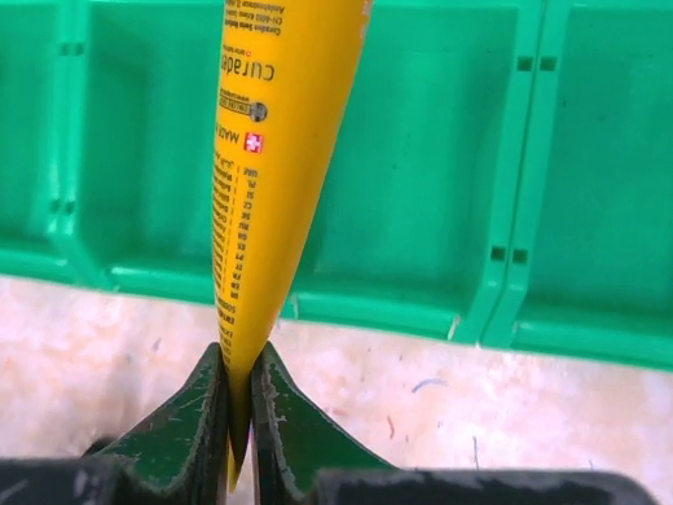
nearer the camera, point column 179, row 200 or the yellow toothpaste at column 280, row 154: The yellow toothpaste at column 280, row 154
farther item, point column 438, row 97 vs point column 256, row 171: Point column 438, row 97
point column 590, row 295 distance from viewpoint: 13.9 in
straight-line distance the yellow toothpaste at column 280, row 154 to point column 256, row 171: 0.2 in
